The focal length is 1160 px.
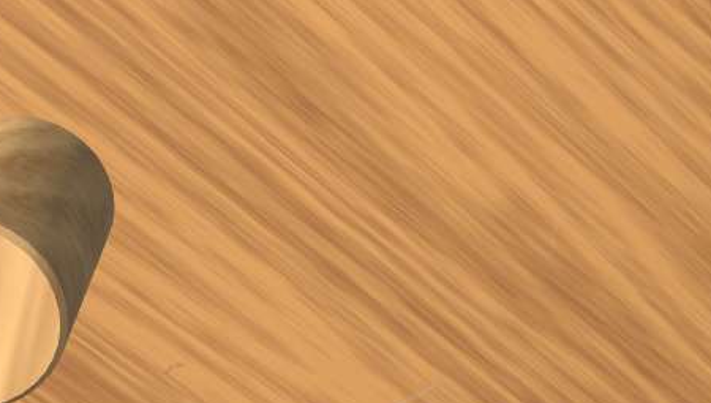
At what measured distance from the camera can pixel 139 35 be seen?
20.7cm

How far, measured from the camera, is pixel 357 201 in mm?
220

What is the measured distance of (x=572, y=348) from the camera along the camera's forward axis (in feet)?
0.765

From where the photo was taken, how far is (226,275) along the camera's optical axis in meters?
0.224

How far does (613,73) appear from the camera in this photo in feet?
0.698

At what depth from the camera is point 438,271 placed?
0.226 meters

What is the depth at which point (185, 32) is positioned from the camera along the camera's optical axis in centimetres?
20.7

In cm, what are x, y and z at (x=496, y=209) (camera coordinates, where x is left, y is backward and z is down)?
(-2.7, -22.2, 0.2)

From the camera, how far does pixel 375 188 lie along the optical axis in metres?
0.219

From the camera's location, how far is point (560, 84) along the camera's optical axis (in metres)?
0.213
